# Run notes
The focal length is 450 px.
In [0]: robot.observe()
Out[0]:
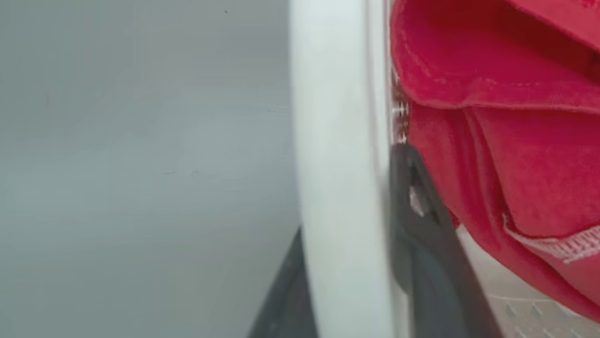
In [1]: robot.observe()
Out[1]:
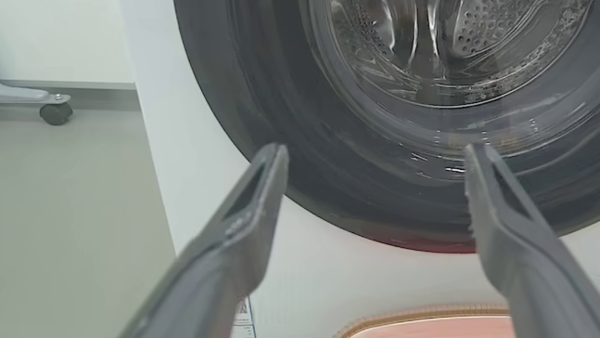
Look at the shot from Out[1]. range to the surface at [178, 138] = 18.7 in
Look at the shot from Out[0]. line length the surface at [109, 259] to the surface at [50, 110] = 4.6 in
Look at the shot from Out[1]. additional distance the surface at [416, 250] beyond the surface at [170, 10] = 5.0 in
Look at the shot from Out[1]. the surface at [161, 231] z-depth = 30.5 in
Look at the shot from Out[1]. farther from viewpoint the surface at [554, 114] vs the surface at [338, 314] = the surface at [338, 314]
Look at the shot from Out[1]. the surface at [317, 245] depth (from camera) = 21.3 in
